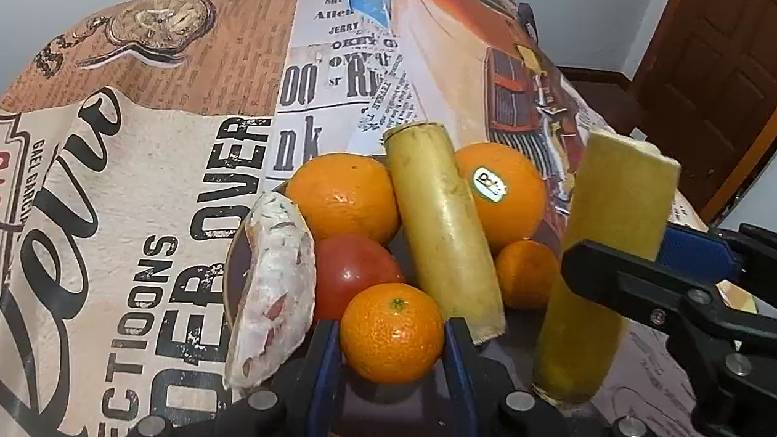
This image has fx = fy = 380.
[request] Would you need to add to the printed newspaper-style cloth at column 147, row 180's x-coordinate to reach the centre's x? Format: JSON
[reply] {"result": "yes"}
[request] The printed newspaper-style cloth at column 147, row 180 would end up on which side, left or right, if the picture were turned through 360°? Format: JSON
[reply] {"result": "left"}
